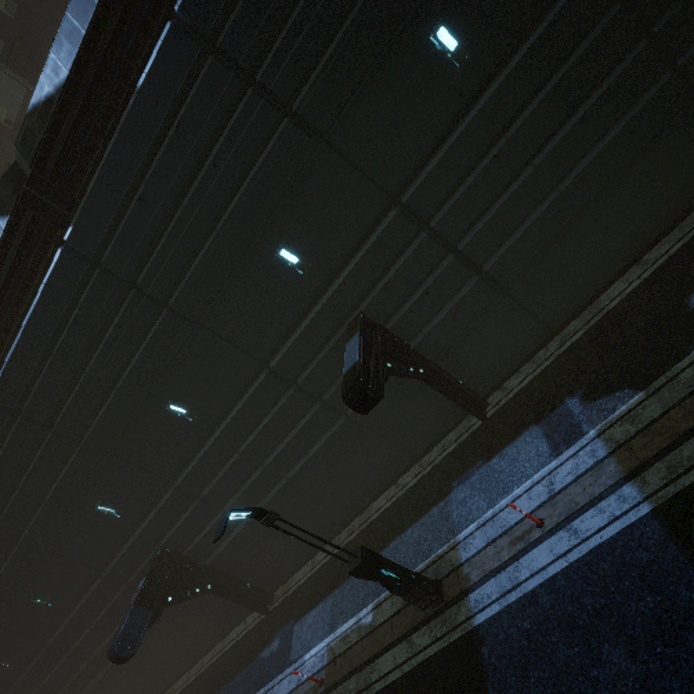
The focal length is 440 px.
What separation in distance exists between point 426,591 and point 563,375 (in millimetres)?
6320

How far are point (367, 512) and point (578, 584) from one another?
8.74 metres

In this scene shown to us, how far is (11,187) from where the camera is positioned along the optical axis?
11789 millimetres

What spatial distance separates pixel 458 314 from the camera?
1203 centimetres

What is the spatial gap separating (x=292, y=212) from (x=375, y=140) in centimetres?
264

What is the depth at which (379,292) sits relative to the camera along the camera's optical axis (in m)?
11.8

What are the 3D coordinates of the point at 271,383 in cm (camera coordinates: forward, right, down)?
(1339, -218, 108)

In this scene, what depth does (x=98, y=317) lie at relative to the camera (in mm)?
12572

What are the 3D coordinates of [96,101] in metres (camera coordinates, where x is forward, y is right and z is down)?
(10.41, -5.61, -5.55)

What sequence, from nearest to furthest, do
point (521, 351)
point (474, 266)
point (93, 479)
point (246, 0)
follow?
point (246, 0) < point (474, 266) < point (521, 351) < point (93, 479)

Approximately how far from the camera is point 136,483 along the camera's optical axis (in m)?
15.9

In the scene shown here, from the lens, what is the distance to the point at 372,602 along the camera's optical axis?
1272 centimetres

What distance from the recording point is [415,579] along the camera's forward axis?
10378 millimetres

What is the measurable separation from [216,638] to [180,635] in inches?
61.1

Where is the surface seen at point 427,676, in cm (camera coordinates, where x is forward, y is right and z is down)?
(967, 181, 723)

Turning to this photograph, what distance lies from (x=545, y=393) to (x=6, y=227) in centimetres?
1463

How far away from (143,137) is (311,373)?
7.16m

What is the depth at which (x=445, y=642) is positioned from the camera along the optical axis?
976 centimetres

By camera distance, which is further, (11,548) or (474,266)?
(11,548)

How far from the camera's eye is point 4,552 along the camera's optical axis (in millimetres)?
17492

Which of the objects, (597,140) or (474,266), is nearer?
(597,140)

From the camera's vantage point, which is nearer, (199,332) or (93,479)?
(199,332)

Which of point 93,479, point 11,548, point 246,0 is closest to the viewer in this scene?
point 246,0
